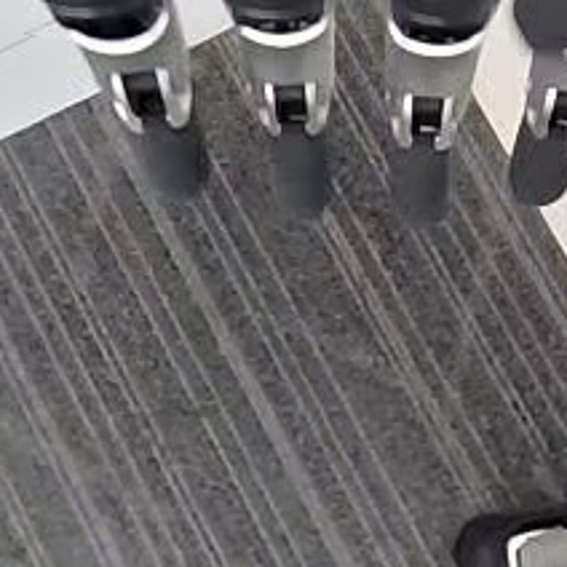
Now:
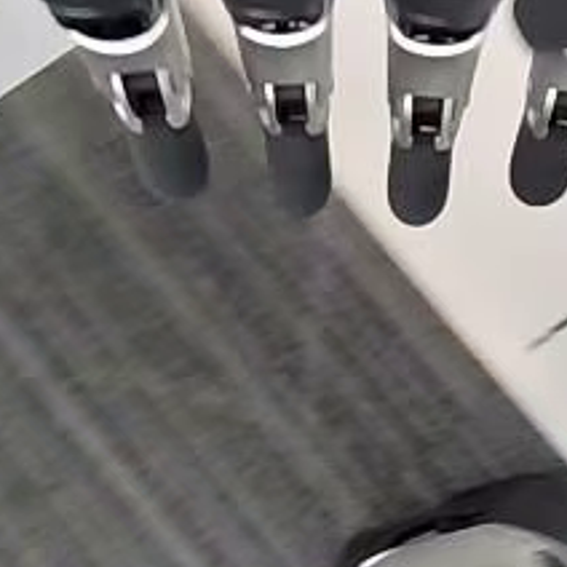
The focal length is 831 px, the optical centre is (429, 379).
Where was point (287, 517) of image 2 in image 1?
[415, 483]
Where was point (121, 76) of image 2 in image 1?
on the gripper
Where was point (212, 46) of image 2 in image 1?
hidden
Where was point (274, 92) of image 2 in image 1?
on the gripper
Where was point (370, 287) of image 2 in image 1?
[536, 279]
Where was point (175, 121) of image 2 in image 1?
on the gripper
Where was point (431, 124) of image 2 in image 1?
on the gripper
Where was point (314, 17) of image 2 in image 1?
on the gripper
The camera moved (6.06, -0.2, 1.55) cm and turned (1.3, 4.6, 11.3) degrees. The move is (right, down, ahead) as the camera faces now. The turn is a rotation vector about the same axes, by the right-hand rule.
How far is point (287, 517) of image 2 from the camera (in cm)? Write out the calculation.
Match in image 1: (415, 483)
Lens distortion: small
With the camera's turn undone = (415, 483) rotated by (-1.3, -4.6, -11.3) degrees = (371, 510)
Disparity in x = 371 − 287 = 84 px
Pixels from centre = 371 − 429 = -58 px
Depth = (focal length × move right − pixels from centre × move ahead) ÷ disparity = (831 × 6.06 − (-58) × 1.55) ÷ 84 = (5035.86 − (-89.9)) ÷ 84 = 5125.76 ÷ 84 = 61.0 cm
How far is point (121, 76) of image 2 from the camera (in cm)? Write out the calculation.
Match in image 1: it moves with the camera, so can't triangulate
Estimated depth ≈ 13.8 cm
